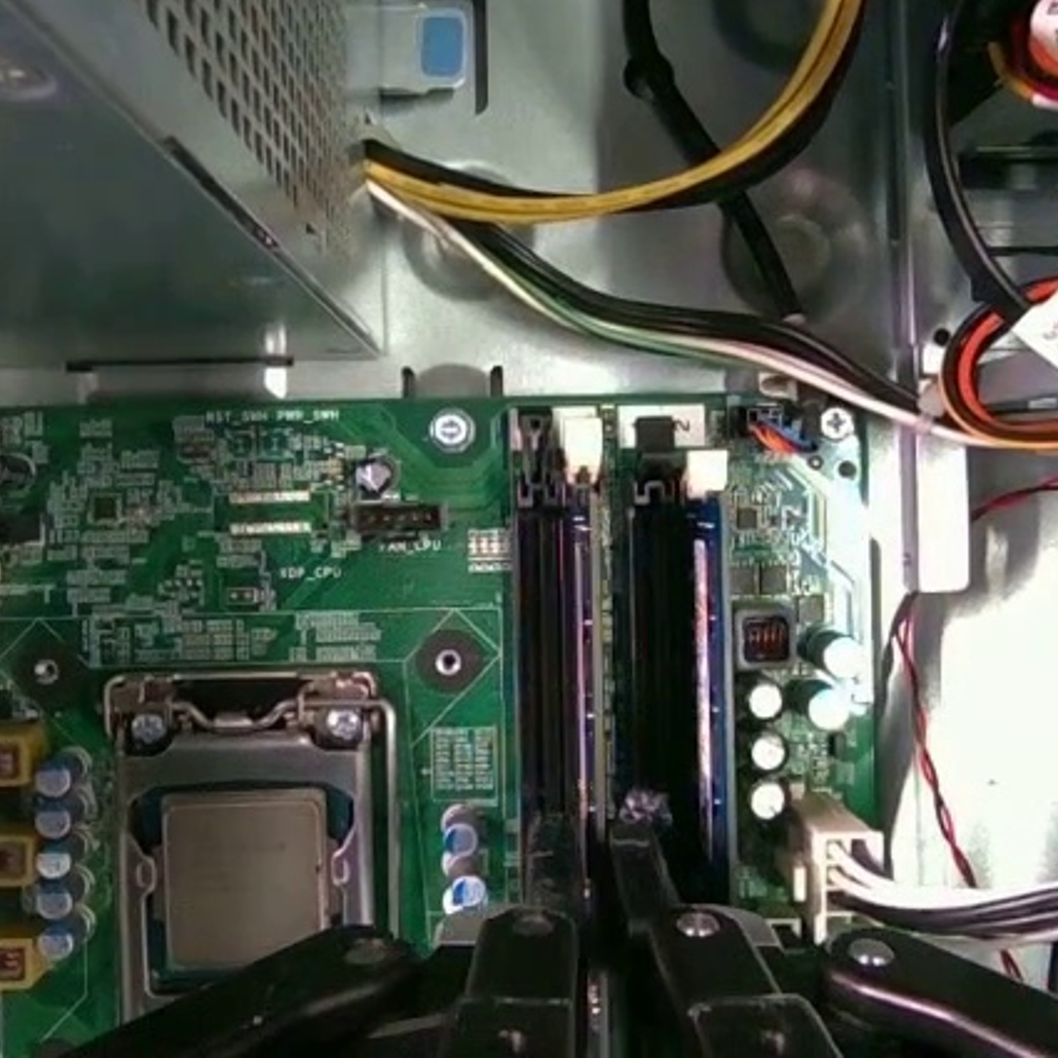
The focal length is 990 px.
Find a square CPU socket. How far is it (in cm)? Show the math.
Location: (242, 852)
Endpoints: (163, 880), (327, 880)
Apparent span = 327 - 163 = 164 px
Actual span ~ 3.0 cm
Distance = focal length * actual span / apparent span = 990 * 3.0 / 164 = 18.1 cm
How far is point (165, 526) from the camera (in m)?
0.185
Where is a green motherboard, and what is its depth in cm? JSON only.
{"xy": [125, 698], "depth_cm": 18.1}
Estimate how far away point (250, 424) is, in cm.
18.6
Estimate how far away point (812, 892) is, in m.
0.166
